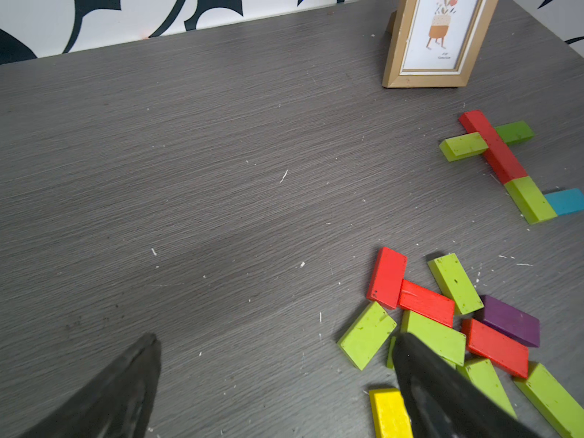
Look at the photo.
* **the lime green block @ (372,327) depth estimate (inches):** 10
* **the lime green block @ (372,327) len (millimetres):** 59
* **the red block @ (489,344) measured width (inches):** 1
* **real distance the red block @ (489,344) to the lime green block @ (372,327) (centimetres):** 12
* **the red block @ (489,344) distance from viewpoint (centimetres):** 25
